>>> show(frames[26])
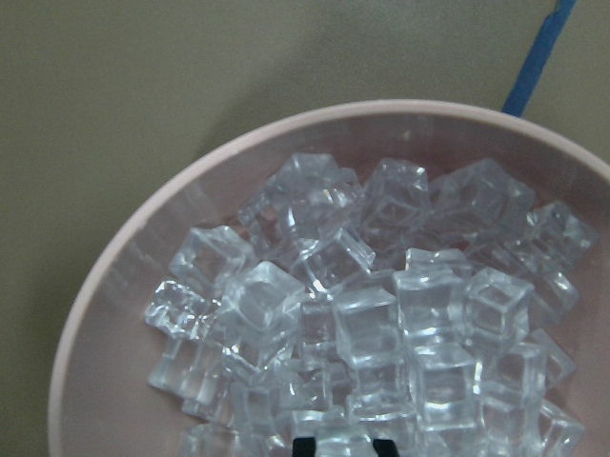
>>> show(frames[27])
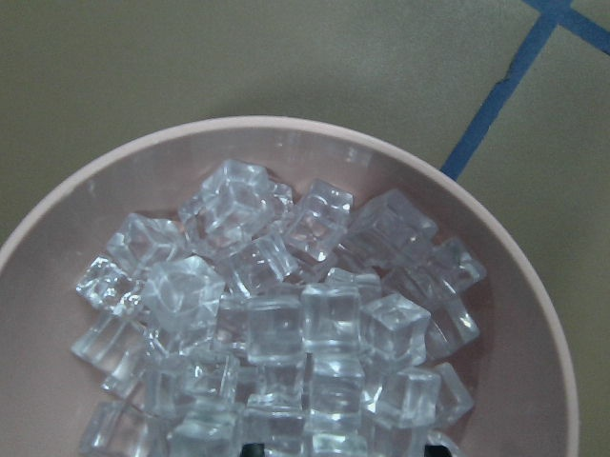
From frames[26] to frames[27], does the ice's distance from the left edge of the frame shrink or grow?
Grow

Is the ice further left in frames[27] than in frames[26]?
No

